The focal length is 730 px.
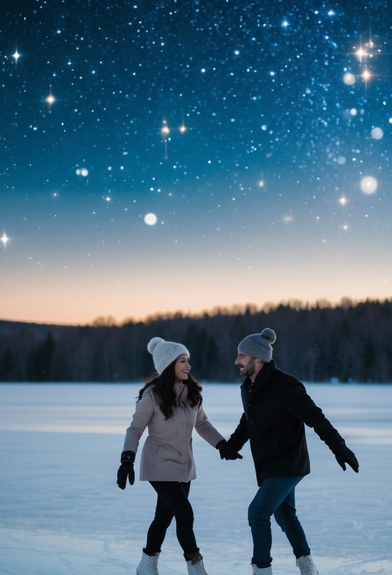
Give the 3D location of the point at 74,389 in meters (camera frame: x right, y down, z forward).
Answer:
(-7.97, 6.68, 47.54)

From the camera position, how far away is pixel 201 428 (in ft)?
13.1

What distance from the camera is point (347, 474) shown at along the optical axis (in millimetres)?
8259

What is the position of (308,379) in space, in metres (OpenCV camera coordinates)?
(12.20, 9.99, 78.51)

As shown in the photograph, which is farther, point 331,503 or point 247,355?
point 331,503

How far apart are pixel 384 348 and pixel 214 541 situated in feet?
250

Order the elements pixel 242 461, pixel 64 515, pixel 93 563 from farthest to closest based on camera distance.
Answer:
pixel 242 461
pixel 64 515
pixel 93 563

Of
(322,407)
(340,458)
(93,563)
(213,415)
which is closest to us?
(340,458)

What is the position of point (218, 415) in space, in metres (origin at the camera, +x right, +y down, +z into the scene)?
(0.53, 3.10, 17.50)

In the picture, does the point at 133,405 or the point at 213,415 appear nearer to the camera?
the point at 213,415

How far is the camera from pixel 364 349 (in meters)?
78.9

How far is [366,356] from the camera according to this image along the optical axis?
3070 inches

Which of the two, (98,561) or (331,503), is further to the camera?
(331,503)

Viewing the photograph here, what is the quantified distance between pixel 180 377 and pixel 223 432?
29.3ft

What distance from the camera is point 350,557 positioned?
15.0 ft

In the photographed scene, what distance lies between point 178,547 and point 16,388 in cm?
4584

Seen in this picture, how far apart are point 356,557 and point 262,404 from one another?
5.23ft

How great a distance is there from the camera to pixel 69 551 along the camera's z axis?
471cm

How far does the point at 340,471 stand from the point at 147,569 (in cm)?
509

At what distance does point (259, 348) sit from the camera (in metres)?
3.75

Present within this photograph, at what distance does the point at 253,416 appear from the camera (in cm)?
369

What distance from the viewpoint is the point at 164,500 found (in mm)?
3780

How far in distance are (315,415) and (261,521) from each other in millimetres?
614
